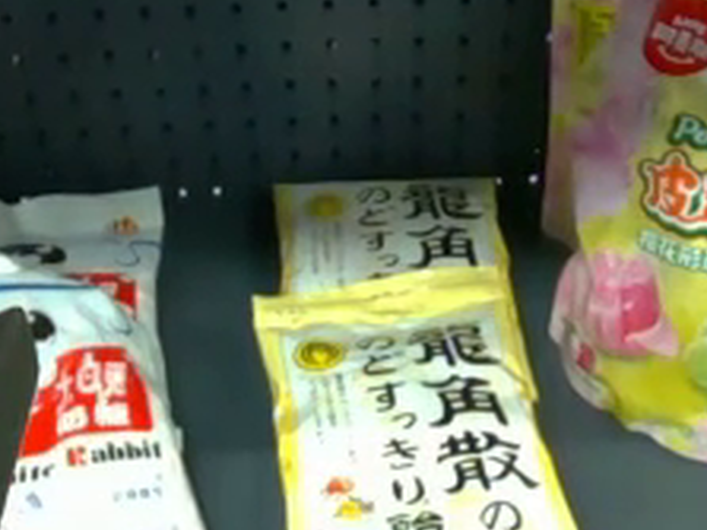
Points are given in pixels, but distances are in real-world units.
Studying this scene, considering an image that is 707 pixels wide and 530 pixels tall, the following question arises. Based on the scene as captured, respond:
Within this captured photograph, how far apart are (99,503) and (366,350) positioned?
148 millimetres

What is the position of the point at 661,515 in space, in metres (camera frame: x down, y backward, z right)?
(0.113, -0.456, 0.139)

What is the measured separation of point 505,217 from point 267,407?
18.9 cm

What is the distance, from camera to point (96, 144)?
1.936ft

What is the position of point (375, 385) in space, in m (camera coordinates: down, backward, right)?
(0.057, -0.479, 0.011)

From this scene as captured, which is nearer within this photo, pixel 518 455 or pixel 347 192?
pixel 518 455

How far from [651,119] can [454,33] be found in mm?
152

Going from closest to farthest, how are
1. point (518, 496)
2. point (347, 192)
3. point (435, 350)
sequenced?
point (518, 496), point (435, 350), point (347, 192)

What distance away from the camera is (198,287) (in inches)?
22.11

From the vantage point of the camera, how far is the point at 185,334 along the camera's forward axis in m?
0.536

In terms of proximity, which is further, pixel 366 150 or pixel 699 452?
pixel 366 150

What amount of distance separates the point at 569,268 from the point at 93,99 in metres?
0.267

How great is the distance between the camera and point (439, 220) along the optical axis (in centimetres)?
57.2

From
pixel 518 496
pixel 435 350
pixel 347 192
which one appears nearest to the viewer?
pixel 518 496

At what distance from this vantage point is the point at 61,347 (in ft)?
1.473

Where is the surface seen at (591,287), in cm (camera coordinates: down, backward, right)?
(1.1, -47.9, 11.0)

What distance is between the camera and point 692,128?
1.397ft

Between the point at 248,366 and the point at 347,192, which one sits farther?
the point at 347,192

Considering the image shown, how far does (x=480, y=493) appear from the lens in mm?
437

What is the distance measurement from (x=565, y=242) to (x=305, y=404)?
19.2cm

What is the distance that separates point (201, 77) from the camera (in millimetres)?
569

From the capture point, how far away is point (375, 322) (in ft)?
1.699

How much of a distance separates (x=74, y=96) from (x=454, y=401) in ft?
0.874
